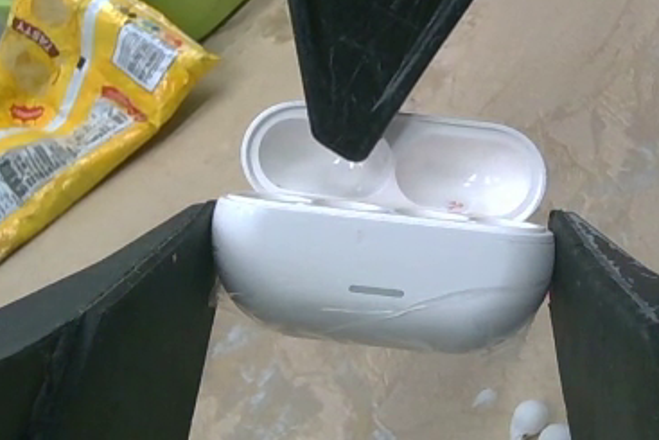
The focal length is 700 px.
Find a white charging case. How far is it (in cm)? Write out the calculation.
Location: (408, 248)
Endpoints: (216, 211), (551, 246)
Size in the image = √((551 - 216)² + (246 - 211)²) = 337 px
True size ≈ 6.3 cm
Distance from the camera = focal length × true size / size in the image = 700 × 6.3 / 337 = 13.1 cm
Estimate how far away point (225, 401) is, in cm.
31.4
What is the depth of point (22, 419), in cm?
7.3
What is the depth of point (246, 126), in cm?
47.0
